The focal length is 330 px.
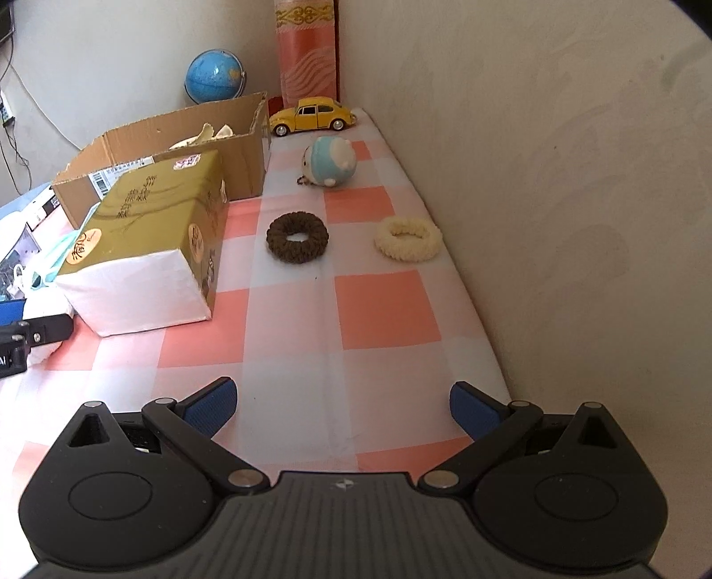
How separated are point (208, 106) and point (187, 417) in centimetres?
36.9

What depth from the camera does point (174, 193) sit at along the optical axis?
18.5cm

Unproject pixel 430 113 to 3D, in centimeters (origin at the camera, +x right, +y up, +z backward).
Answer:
(6.9, 15.4, -23.0)

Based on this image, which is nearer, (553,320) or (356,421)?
(553,320)

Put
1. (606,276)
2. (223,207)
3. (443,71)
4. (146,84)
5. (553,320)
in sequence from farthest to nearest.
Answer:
1. (146,84)
2. (223,207)
3. (443,71)
4. (553,320)
5. (606,276)

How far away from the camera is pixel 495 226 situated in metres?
0.169

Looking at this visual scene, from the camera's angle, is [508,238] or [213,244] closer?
[508,238]

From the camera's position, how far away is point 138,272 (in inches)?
6.11

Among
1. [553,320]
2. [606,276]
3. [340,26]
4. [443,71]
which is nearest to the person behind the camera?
[606,276]

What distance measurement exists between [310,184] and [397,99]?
139 millimetres

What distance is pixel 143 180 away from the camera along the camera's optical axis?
20.5 cm

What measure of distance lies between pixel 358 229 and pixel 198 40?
1.195 meters

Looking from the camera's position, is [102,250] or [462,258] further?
[462,258]

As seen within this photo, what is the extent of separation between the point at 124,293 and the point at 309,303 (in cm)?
11.4

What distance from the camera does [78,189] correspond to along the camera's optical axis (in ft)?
0.765

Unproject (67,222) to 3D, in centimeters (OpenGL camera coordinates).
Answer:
(-35.3, 10.5, -30.2)

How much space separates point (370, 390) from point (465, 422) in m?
0.055

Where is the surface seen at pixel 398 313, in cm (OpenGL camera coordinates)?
(3.1, -0.5, -19.3)

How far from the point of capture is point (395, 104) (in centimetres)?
31.5

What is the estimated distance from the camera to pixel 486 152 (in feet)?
0.541

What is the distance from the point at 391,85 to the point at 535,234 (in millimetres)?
283

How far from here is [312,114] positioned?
0.380 m

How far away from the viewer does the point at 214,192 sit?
22.4 cm
